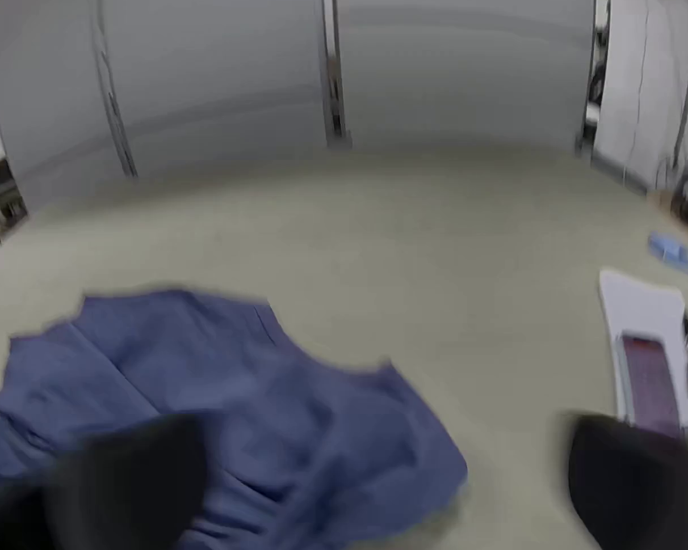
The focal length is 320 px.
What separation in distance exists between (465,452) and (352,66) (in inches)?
51.04

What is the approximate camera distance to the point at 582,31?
909 millimetres

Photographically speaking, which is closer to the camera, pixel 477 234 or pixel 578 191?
pixel 477 234

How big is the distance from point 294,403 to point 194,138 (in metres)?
1.36

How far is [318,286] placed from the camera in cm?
39.7

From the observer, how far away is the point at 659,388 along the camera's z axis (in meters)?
0.21

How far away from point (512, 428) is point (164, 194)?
0.85 metres

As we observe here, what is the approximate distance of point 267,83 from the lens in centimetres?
113.3

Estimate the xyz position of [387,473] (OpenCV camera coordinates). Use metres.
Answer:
(0.028, 0.145, 0.205)

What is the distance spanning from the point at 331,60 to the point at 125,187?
870 mm

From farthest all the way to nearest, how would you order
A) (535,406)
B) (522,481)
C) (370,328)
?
(370,328), (535,406), (522,481)

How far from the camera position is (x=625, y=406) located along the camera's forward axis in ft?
0.69

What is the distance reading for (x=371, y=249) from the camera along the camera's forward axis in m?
0.45

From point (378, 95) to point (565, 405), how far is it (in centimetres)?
126.3

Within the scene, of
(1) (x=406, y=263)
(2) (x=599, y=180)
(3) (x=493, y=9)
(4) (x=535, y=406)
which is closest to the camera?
(4) (x=535, y=406)

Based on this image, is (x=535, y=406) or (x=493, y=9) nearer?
(x=535, y=406)

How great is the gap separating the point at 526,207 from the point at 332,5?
106.6 cm

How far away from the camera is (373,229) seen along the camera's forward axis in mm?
487

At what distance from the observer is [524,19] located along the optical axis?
923 mm

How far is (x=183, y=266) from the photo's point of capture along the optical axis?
0.46 meters

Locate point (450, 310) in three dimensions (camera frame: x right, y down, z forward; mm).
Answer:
(117, 40, 342)

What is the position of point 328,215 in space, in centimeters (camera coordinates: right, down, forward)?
(-2.6, -10.0, 53.6)

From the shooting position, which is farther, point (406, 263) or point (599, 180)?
point (599, 180)
